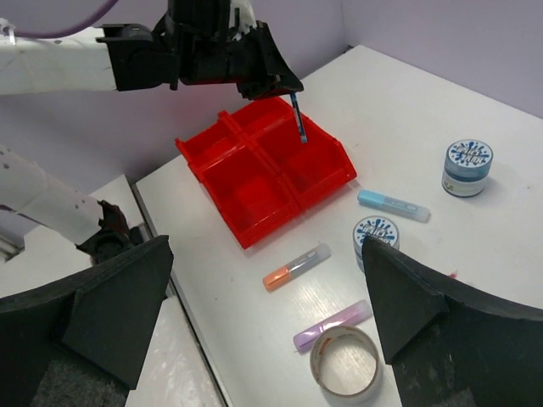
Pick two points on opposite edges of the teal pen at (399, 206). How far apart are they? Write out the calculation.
Real size ≈ 11.8 cm
Edge pixels: (358, 195), (429, 215)
Size in pixels = √((429 - 358)² + (215 - 195)²) = 74 px
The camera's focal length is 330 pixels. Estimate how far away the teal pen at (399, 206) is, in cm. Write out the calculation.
Distance from the camera = focal length · real size / size in pixels = 330 · 11.8 / 74 = 52.6 cm
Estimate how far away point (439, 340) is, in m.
0.077
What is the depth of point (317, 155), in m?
0.679
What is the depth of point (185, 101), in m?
0.800
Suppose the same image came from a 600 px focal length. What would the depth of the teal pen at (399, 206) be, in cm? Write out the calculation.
Distance from the camera = focal length · real size / size in pixels = 600 · 11.8 / 74 = 95.7 cm
